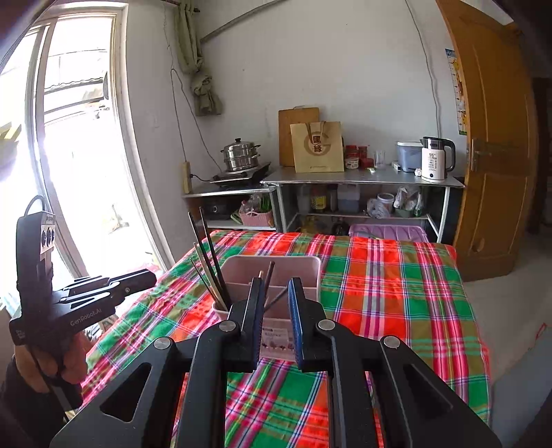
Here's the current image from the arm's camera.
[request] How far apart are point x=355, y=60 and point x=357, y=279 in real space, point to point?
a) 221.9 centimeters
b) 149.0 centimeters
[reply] b) 149.0 centimeters
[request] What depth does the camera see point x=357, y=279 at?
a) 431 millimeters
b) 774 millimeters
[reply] a) 431 millimeters
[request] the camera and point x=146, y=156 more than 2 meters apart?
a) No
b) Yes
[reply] a) No
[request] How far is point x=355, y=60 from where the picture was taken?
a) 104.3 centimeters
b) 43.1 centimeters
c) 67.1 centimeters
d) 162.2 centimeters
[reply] a) 104.3 centimeters
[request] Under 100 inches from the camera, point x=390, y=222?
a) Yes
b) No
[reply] a) Yes
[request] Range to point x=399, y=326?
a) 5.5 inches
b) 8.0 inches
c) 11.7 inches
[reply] c) 11.7 inches
